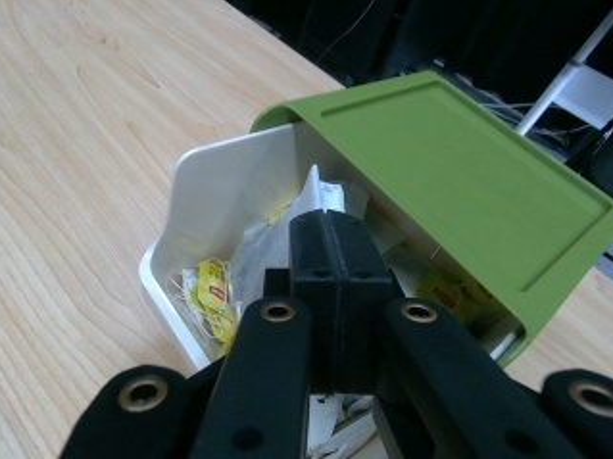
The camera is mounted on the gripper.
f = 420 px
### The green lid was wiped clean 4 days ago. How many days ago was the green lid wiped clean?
The green lid was wiped clean 4 days ago.

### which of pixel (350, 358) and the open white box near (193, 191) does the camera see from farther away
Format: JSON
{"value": "open white box near (193, 191)"}

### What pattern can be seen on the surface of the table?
The table has a light wood-grain pattern.

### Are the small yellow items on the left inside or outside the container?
Inside

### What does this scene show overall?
A black gripper reaches over an open white container with a green lid, sitting on a light wooden table. Inside the container are small yellow packets or tags and some whitish items. The background behind the table is dark, with some cables and a pale metal frame.

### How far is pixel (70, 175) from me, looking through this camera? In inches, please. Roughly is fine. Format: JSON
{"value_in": 12}

